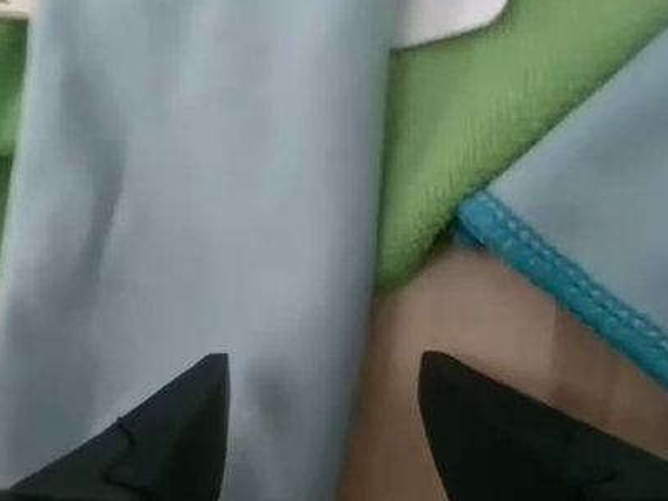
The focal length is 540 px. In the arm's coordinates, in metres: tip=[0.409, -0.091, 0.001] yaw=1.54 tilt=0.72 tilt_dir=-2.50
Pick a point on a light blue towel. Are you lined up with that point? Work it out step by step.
Light blue towel: at (193, 218)
Spot straight below the gripper: (328, 379)
Error right in the image ≈ -0.030 m
Error up in the image ≈ 0.037 m
Image right, in the arm's axes = (cos(yaw), sin(yaw)) = (cos(1.54), sin(1.54)) = (0.031, 1.000)
Image up, in the arm's axes = (-sin(yaw), cos(yaw)) = (-1.000, 0.031)
Move = error right × image right + error up × image up = -0.030 × (0.031, 1.000) + 0.037 × (-1.000, 0.031) = (-0.038, -0.029) m
Target = tip + move = (0.409, -0.091) + (-0.038, -0.029) = (0.371, -0.120) m
Length of the move = √((-0.038)² + (-0.029)²) = 0.048 m
Lined up (within 0.02 m)? 0.048 ≥ 0.02, so no
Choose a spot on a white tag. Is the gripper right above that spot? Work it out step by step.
White tag: at (453, 10)
Spot straight below the gripper: (328, 379)
Error right in the image ≈ 0.030 m
Error up in the image ≈ 0.071 m
Image right, in the arm's axes = (cos(yaw), sin(yaw)) = (cos(1.54), sin(1.54)) = (0.031, 1.000)
Image up, in the arm's axes = (-sin(yaw), cos(yaw)) = (-1.000, 0.031)
Move = error right × image right + error up × image up = 0.030 × (0.031, 1.000) + 0.071 × (-1.000, 0.031) = (-0.070, 0.032) m
Target = tip + move = (0.409, -0.091) + (-0.070, 0.032) = (0.339, -0.059) m
Length of the move = √((-0.070)² + 0.032²) = 0.077 m
Lined up (within 0.02 m)? 0.077 ≥ 0.02, so no
